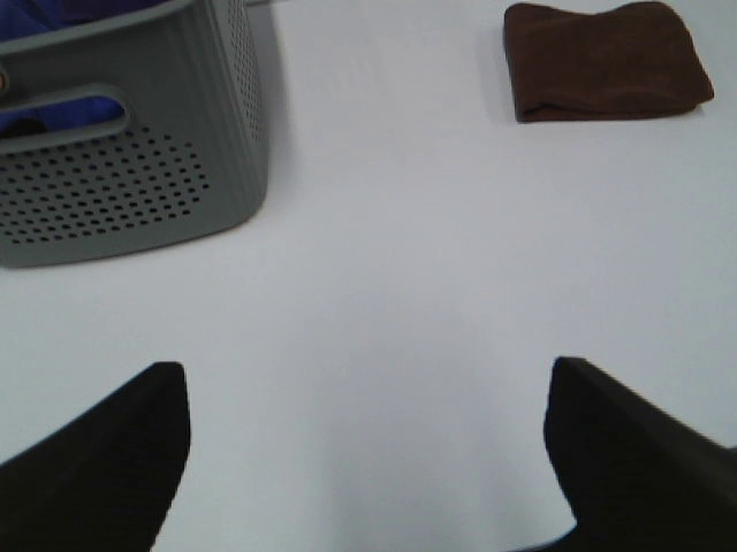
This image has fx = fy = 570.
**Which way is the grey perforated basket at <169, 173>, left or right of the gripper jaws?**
Left

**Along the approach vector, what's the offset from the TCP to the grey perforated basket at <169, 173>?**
28.5 cm

